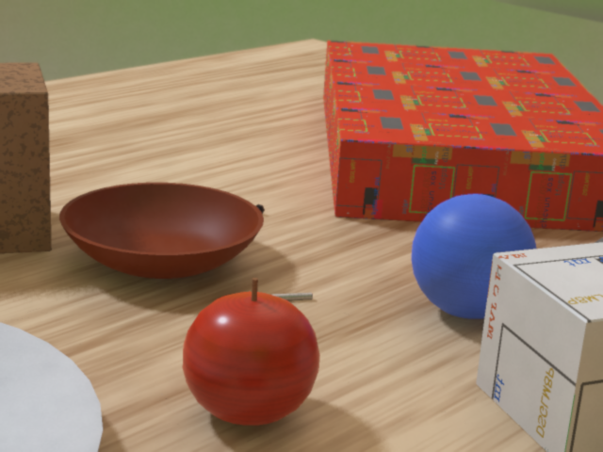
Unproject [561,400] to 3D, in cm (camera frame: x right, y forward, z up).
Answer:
(10.9, 47.7, -7.4)

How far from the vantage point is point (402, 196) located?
0.739 meters

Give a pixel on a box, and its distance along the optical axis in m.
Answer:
[461, 134], 0.755 m

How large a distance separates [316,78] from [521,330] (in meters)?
0.631

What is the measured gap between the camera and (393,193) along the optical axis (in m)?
0.739

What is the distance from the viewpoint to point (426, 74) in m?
0.909

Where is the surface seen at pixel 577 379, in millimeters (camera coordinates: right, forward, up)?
(113, 465, -63)

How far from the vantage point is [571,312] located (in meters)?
0.465

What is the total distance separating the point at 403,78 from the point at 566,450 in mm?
466

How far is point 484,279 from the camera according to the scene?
0.576 metres

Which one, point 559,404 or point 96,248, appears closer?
point 559,404

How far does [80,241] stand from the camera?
24.12 inches

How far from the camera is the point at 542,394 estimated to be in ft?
1.608

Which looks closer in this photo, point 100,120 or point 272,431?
point 272,431

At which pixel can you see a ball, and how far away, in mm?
(465,250), 576 mm

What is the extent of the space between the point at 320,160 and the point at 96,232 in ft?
0.782

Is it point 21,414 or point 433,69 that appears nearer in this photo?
point 21,414

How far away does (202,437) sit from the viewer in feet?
1.593

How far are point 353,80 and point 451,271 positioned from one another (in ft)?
1.078
